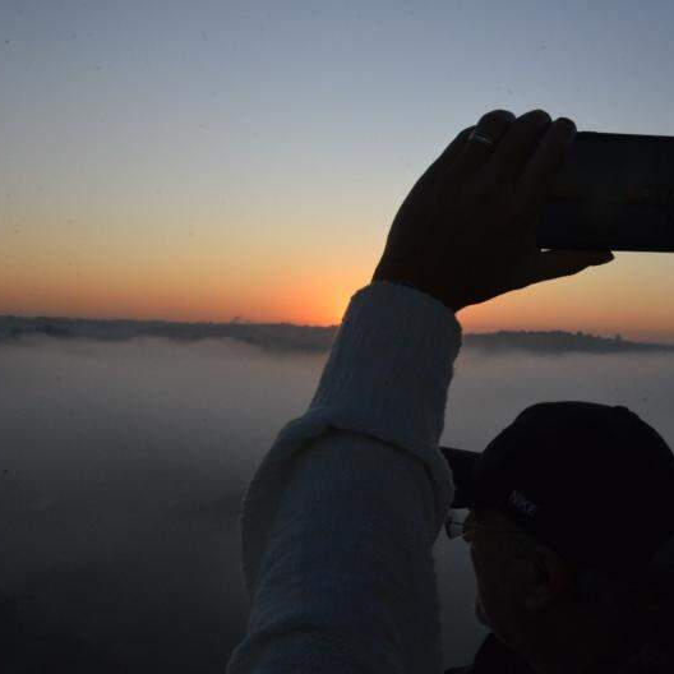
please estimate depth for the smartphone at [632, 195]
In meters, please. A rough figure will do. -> It's about 0.62m away.
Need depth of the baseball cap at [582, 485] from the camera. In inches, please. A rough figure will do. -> I'd estimate 29in.
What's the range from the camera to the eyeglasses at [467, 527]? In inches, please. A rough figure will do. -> Roughly 32in from the viewpoint.
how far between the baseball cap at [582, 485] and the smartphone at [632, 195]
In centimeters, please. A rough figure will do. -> That's roughly 25cm.
